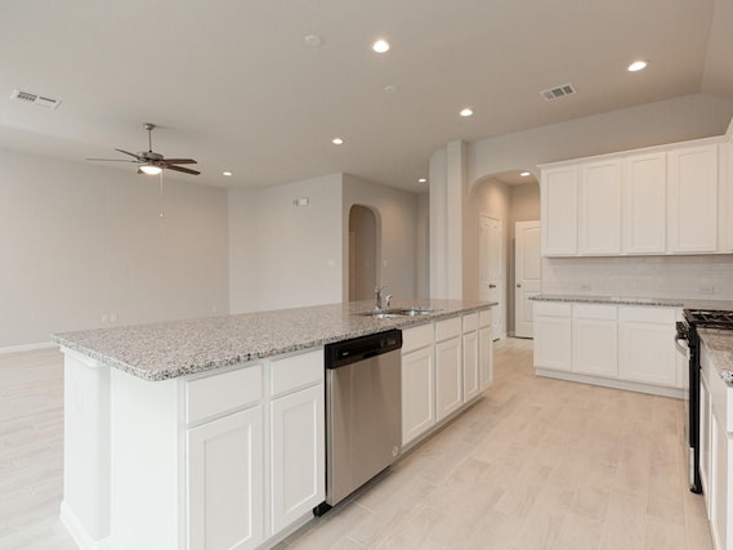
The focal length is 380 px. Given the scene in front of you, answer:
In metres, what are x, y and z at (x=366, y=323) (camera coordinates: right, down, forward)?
(0.01, 0.30, 2.33)

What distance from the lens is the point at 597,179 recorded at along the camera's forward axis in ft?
13.1

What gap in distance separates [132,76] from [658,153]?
5.01 meters

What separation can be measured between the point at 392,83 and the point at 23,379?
16.9 ft

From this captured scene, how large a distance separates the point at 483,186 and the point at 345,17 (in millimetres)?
3810

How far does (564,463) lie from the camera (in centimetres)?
240

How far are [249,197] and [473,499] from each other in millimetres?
7707

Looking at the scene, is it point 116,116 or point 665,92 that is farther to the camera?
point 116,116

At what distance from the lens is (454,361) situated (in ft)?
9.84

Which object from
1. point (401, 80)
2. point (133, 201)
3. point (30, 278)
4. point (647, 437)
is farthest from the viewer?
point (133, 201)

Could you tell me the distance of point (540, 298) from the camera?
168 inches

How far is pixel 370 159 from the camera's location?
20.1ft

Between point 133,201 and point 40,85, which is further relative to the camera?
point 133,201

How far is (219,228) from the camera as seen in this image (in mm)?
8303

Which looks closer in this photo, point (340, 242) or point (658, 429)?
point (658, 429)

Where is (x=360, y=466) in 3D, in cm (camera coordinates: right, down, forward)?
(-3, 103, 205)

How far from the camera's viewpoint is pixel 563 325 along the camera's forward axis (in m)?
4.10

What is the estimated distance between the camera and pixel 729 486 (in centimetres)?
121

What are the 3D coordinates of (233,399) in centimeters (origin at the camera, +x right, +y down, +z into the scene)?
(-51, 48, 149)

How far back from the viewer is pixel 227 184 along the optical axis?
26.5 feet

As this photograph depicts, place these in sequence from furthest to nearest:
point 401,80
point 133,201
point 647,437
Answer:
point 133,201
point 401,80
point 647,437

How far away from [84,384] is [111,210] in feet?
19.9

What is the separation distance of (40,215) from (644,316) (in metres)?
8.13
